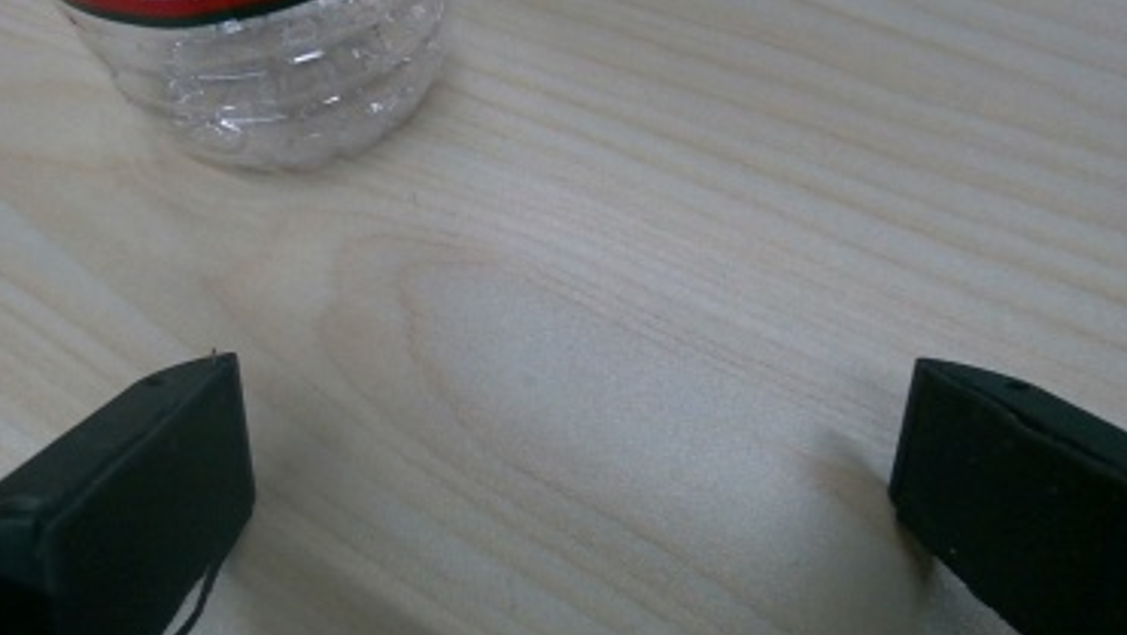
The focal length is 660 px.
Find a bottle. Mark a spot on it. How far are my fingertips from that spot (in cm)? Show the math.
Where the fingertips would meet: at (561, 372), depth ~ 11.2 cm
Bottle: at (280, 62), depth ~ 9.7 cm
Ahead = object depth - fingertip depth = 9.7 - 11.2 = -1.5 cm
Right of the fingertips ~ -4.3 cm
Down from the fingertips ~ -4.7 cm
Distance = sqrt(ahead**2 + right**2 + down**2) = sqrt((-1.5)**2 + (-4.3)**2 + (-4.7)**2) = 6.5 cm
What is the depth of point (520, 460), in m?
0.098
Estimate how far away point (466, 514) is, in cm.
9.4
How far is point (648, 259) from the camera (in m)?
0.114
